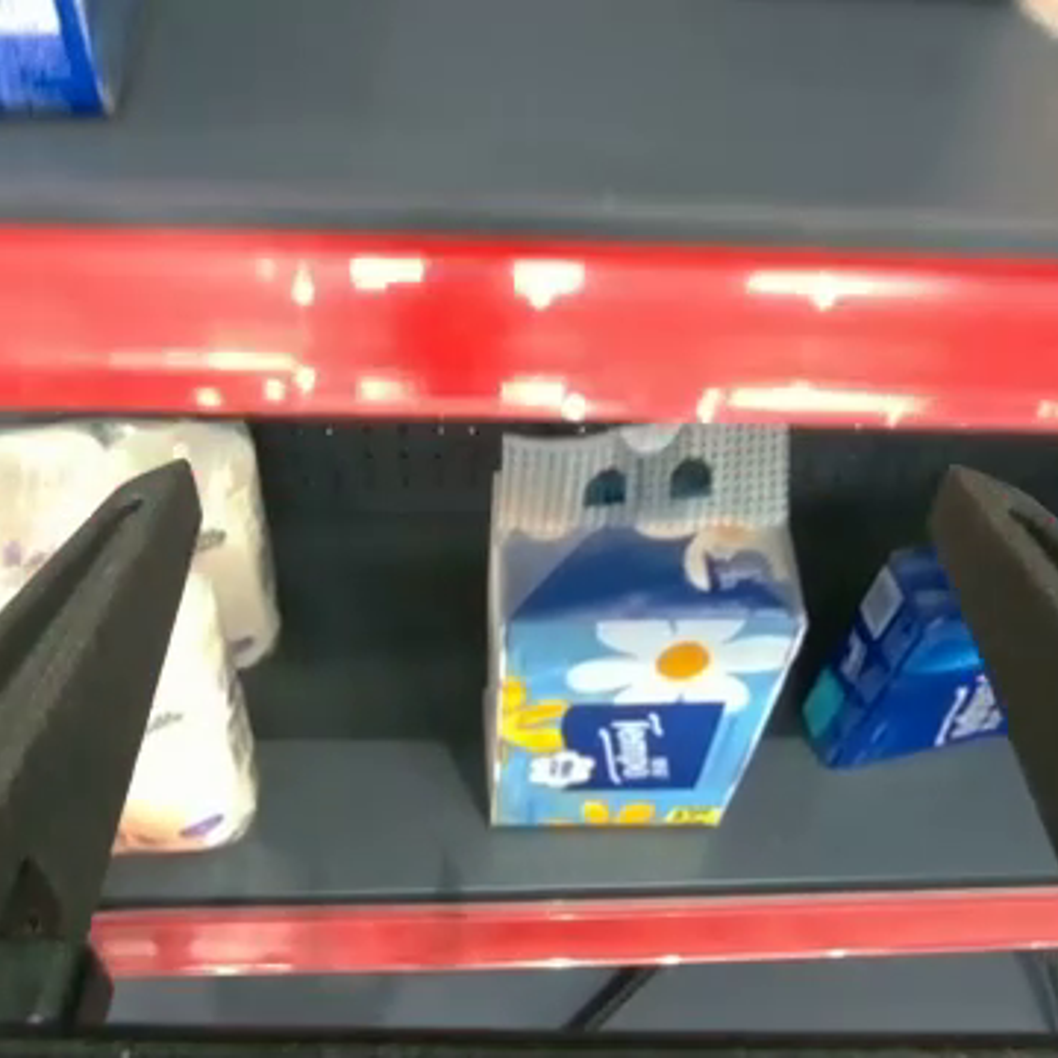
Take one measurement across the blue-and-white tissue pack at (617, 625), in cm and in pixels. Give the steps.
Real size ≈ 13.8 cm
Edges: (492, 625), (803, 625)
Size in pixels = 803 − 492 = 311 px
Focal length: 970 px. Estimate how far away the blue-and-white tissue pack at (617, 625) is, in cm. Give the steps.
Distance from the camera = focal length × real size / size in pixels = 970 × 13.8 / 311 = 43.0 cm
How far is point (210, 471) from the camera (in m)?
0.54
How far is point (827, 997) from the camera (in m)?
0.89
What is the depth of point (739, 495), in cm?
44.4
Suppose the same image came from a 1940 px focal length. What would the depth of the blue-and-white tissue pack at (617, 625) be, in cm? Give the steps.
Distance from the camera = focal length × real size / size in pixels = 1940 × 13.8 / 311 = 86.1 cm
